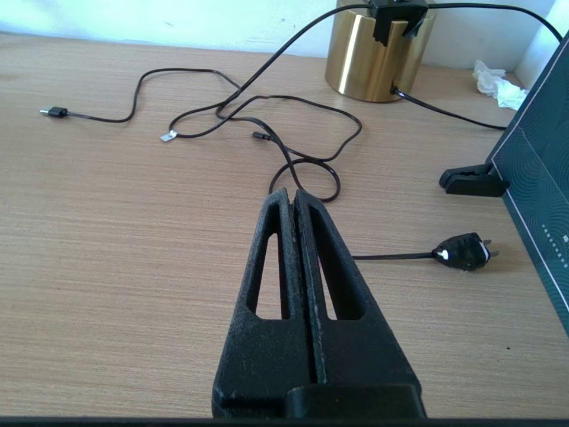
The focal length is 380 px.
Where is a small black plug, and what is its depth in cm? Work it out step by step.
Pixel: (462, 253)
Edges: (456, 236), (473, 270)
Size in the image = sqrt((473 - 456)**2 + (270 - 236)**2) = 38 px
Actual size ~ 3.1 cm
Distance = focal length * actual size / size in the image = 380 * 3.1 / 38 = 31.0 cm
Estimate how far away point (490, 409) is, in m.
0.251
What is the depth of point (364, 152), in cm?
42.2
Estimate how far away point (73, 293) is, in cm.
29.4
